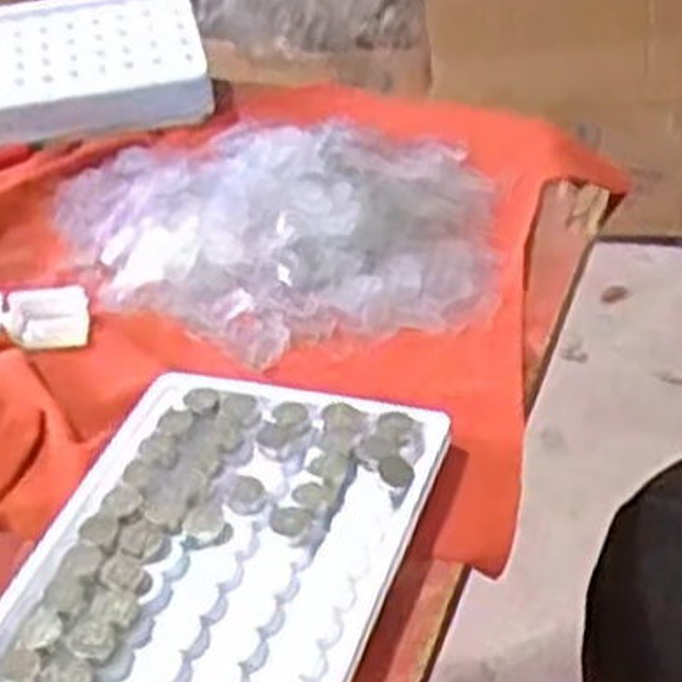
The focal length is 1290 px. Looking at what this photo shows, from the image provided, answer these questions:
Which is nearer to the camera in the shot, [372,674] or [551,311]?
[372,674]

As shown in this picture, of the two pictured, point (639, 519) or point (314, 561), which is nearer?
point (314, 561)

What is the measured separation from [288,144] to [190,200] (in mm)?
43

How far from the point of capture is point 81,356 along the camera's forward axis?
1.442 feet

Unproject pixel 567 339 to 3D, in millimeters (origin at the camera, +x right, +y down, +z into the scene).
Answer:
(219, -2, 1241)

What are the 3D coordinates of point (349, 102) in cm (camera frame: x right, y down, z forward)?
(0.4, -10.3, 56.9)

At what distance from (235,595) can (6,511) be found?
83mm

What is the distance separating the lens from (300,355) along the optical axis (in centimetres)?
43.3

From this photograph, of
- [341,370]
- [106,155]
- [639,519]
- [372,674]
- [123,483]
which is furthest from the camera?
[106,155]

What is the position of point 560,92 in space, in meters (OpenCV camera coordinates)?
(0.221, -0.251, 1.304)

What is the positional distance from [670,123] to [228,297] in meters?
0.941

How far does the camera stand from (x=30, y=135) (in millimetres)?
569

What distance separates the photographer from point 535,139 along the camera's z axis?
1.775 feet

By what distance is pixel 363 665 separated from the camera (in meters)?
0.327

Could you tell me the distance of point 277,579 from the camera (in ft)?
1.124

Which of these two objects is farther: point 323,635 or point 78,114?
point 78,114

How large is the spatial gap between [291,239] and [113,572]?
0.162 m

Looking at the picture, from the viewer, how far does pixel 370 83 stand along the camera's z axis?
1467mm

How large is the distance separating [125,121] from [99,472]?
23.4cm

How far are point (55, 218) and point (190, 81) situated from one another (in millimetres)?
92

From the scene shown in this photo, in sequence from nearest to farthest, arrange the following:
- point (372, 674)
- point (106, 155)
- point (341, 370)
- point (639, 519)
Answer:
point (372, 674), point (341, 370), point (639, 519), point (106, 155)

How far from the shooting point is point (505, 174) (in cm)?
51.8

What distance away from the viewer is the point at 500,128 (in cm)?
54.3
